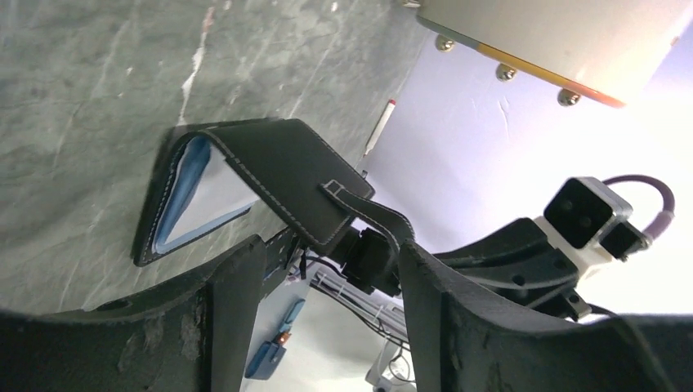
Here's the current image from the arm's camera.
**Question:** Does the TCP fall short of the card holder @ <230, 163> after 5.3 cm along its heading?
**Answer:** no

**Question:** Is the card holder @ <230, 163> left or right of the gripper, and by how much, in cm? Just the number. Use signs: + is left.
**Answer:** 4

